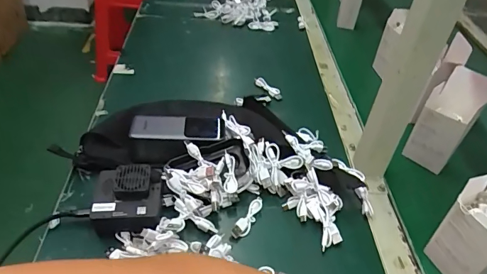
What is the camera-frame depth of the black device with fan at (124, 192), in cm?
47.9
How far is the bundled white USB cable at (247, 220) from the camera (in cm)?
51.1
